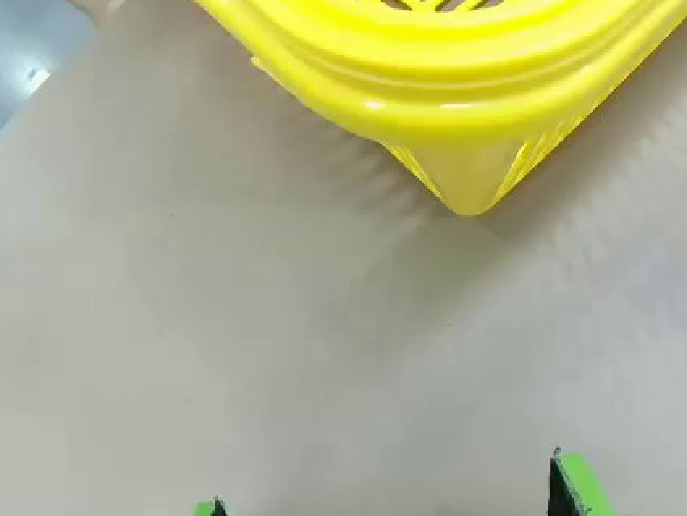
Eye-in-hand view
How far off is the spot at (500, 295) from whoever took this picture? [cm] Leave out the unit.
23.9
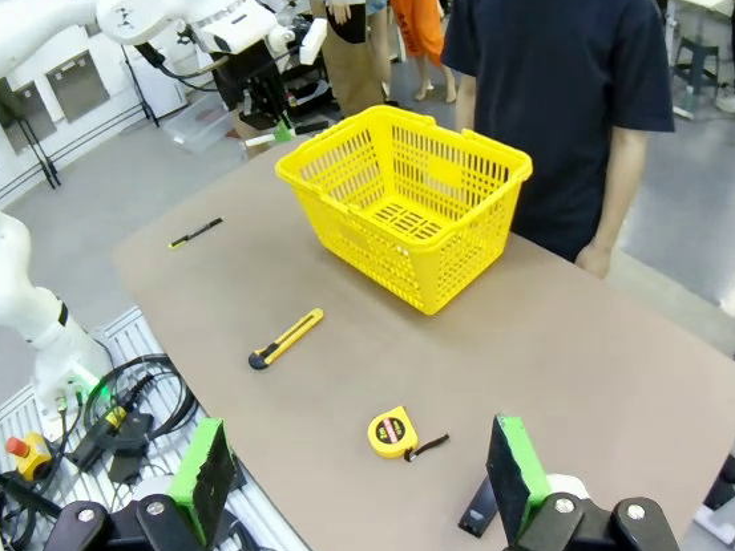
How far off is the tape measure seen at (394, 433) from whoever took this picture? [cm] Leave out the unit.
59.9
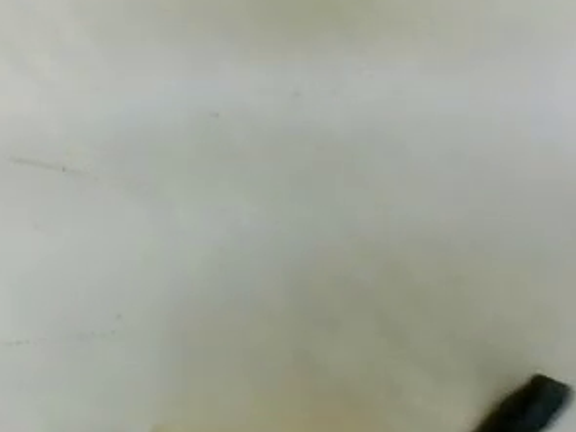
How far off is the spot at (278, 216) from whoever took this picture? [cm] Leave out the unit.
13.0
